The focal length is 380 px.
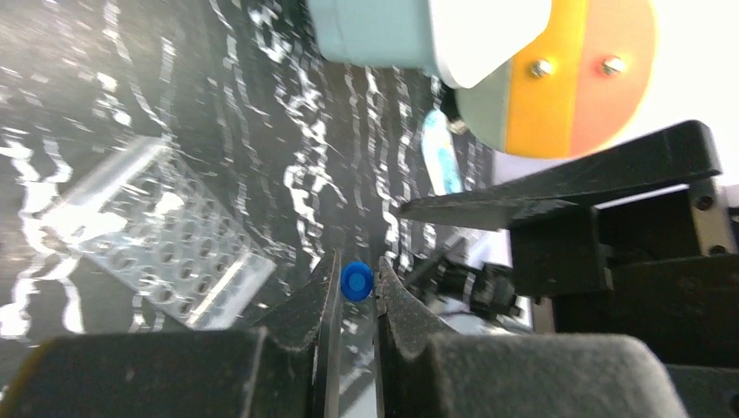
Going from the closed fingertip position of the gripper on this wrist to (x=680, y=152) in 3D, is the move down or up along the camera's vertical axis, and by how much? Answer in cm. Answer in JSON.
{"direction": "up", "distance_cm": 4.1}

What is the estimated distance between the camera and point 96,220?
231mm

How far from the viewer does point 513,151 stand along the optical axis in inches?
20.35

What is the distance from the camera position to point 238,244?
31.9 cm

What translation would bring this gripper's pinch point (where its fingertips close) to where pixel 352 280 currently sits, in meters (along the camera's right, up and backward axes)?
(-0.001, -0.004, 0.027)

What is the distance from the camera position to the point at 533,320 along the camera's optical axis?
201 mm

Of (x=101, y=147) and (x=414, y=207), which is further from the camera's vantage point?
(x=101, y=147)

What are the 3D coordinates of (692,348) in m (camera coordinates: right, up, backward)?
(0.126, -0.052, -0.142)

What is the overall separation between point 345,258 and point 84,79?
0.297m

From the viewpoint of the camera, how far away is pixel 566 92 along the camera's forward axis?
0.458 meters

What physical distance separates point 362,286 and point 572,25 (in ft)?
1.530

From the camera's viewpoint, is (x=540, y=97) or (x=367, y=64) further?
(x=540, y=97)

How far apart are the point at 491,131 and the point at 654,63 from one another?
19.2 centimetres

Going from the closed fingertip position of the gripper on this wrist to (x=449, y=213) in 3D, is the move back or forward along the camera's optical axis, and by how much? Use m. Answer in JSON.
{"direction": "forward", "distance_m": 0.028}

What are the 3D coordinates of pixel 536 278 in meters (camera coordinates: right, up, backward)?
(0.090, -0.034, -0.195)

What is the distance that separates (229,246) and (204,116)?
10.6 centimetres

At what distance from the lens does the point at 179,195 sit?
271 mm

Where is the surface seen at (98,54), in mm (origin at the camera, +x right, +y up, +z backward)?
(-155, 93, -218)

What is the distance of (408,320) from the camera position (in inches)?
3.13

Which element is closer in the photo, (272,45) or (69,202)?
(69,202)

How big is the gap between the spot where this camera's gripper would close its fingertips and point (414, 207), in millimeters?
40

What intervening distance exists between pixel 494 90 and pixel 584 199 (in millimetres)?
389

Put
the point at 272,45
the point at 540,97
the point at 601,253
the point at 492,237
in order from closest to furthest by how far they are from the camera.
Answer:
the point at 601,253 → the point at 272,45 → the point at 540,97 → the point at 492,237

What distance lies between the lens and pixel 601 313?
0.172m

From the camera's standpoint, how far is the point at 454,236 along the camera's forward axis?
68.4 cm

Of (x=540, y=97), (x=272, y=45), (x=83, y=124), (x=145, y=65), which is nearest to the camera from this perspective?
(x=83, y=124)

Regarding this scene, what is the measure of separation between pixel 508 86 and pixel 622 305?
1.305 feet
